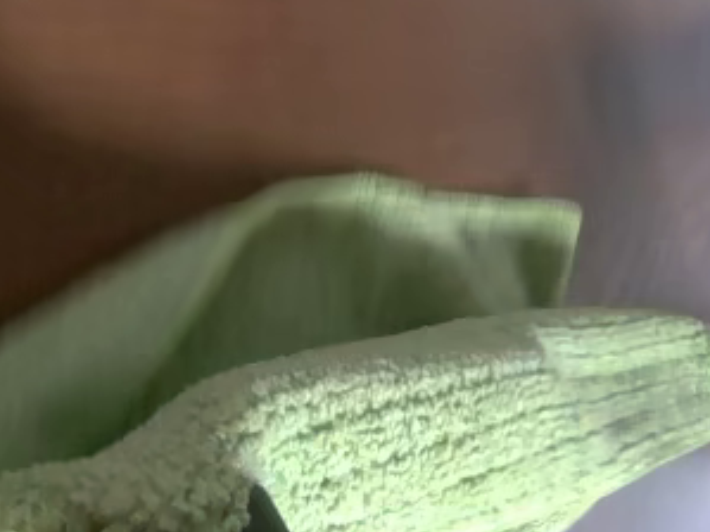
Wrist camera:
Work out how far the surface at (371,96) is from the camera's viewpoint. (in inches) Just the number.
9.7
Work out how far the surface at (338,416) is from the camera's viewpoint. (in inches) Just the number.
5.9
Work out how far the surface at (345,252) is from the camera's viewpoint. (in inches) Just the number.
9.0
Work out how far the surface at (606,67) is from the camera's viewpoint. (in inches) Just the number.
18.3
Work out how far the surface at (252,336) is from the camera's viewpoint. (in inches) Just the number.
7.6
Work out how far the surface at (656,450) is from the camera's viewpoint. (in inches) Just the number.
10.9
